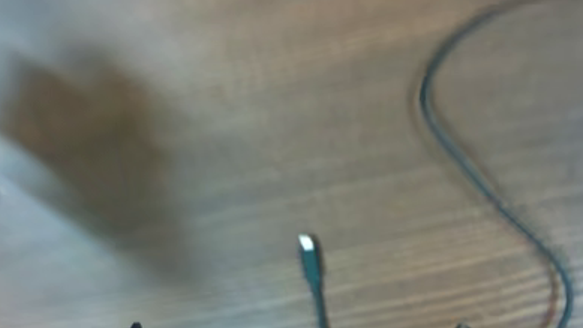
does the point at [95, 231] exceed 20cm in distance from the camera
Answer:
yes
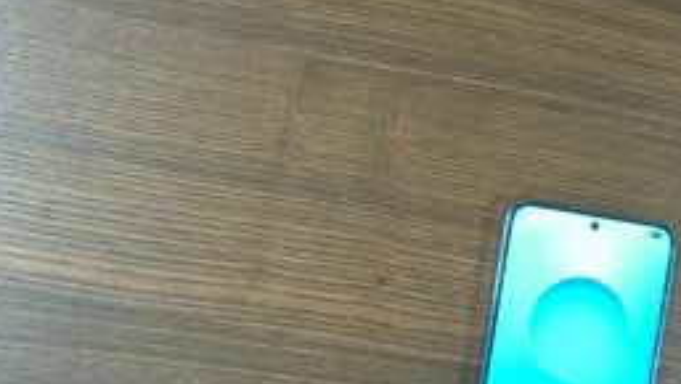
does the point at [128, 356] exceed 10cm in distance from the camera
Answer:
yes
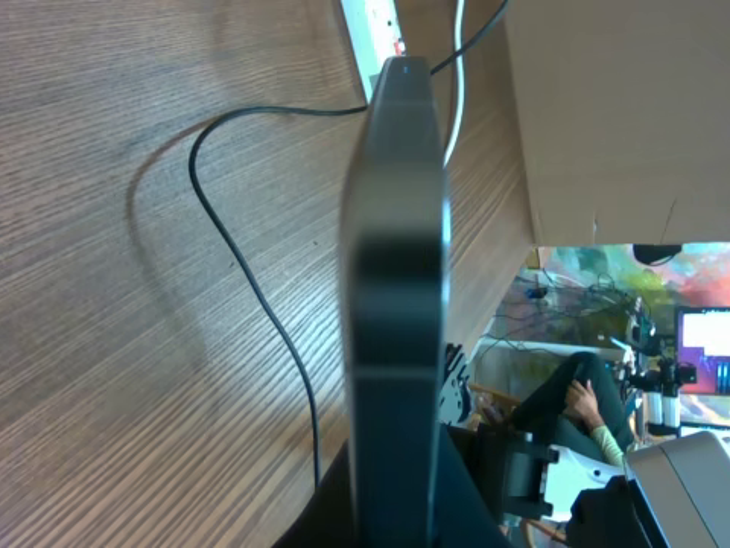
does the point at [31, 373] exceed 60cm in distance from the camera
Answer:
no
